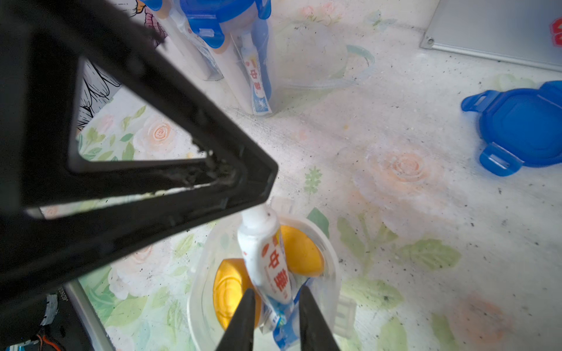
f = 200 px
Prompt: If the jaws kept going straight ahead, would they pass within 5 centimetres of the white-blue squeeze tube located at 262,251? (Y/N)
Response: Y

